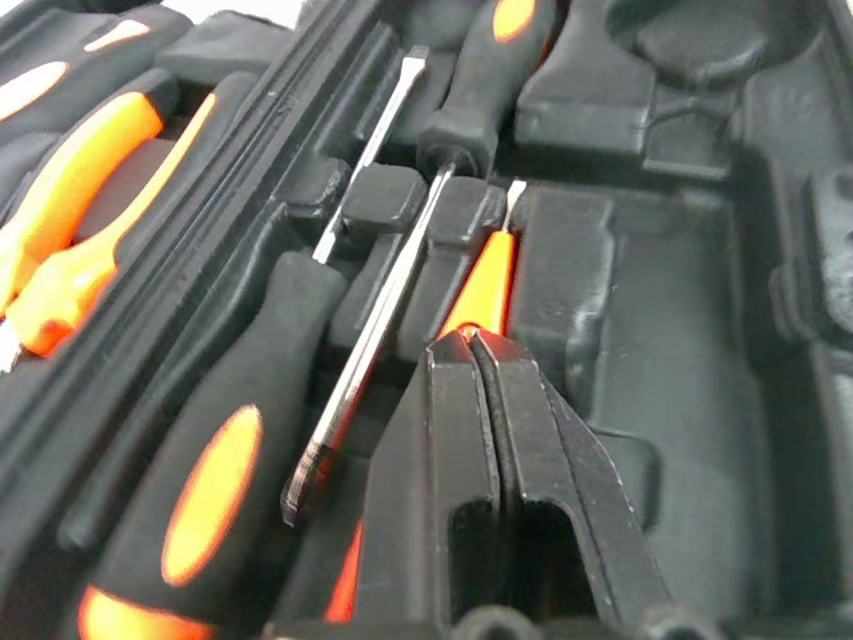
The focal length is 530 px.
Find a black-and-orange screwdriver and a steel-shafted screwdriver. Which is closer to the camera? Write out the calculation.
Black-and-orange screwdriver: at (481, 307), depth: about 10.6 cm
Steel-shafted screwdriver: at (179, 547), depth: about 8.5 cm
Depths: 8.5 < 10.6
Closer to the camera: steel-shafted screwdriver
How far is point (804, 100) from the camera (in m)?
0.12
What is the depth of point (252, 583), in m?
0.09
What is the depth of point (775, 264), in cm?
10.8
